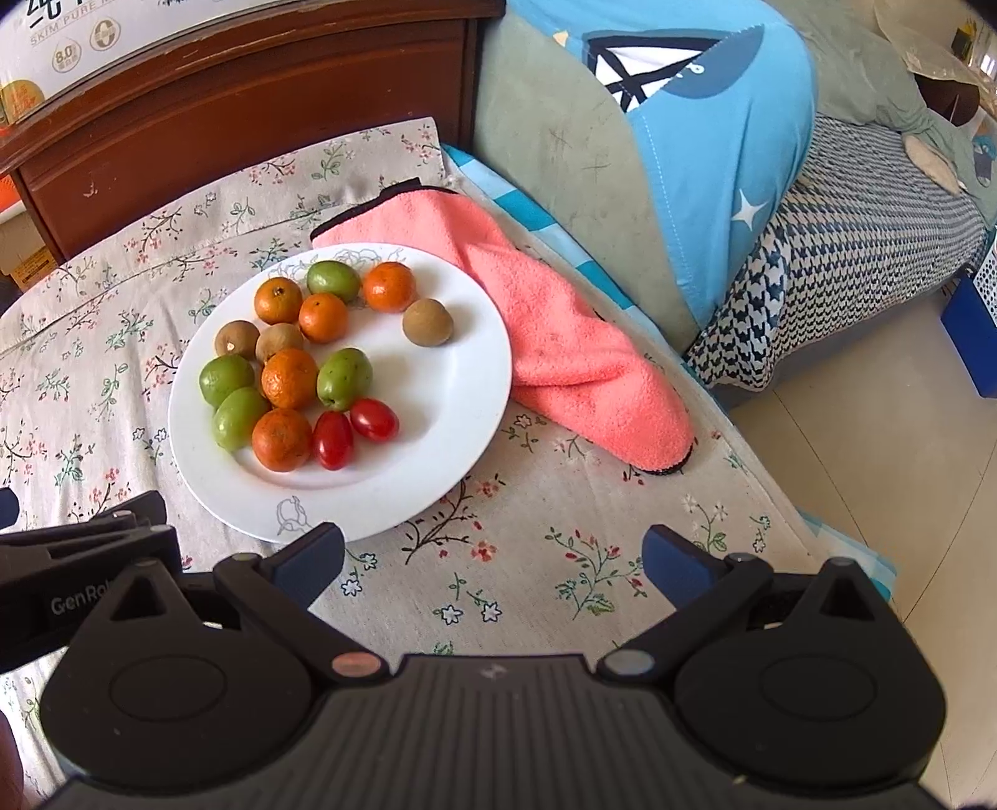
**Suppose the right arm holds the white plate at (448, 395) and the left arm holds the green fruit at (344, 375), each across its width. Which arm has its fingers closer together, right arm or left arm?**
Left arm

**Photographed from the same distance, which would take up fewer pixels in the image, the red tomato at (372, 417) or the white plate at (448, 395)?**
The red tomato

